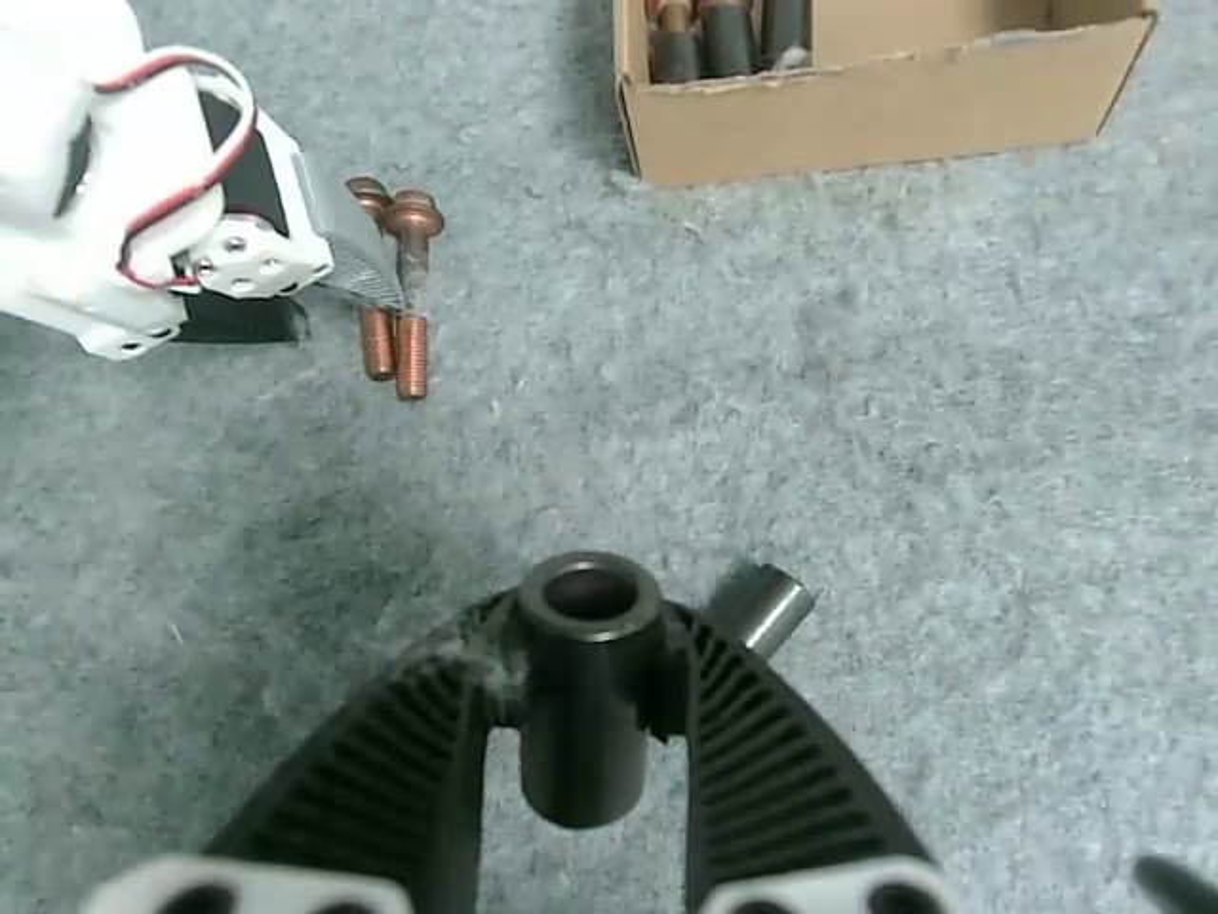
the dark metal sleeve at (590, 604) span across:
0.6in
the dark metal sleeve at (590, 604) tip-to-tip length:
1.5in
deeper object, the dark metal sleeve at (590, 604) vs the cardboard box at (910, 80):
The cardboard box
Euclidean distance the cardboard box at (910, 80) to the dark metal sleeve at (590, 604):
8.5in
